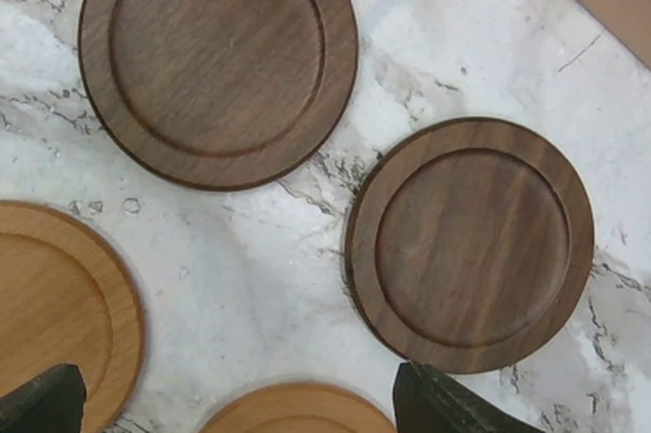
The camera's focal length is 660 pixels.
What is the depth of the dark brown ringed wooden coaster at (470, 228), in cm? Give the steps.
Actual size: about 8.9 cm
Edges: (355, 203), (584, 284)
Size in the image = sqrt((584 - 355)^2 + (284 - 203)^2) = 243 px
Depth = focal length * actual size / size in the image = 660 * 8.9 / 243 = 24.2 cm
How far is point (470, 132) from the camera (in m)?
0.220
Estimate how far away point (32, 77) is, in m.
0.212
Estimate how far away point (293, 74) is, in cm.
21.3
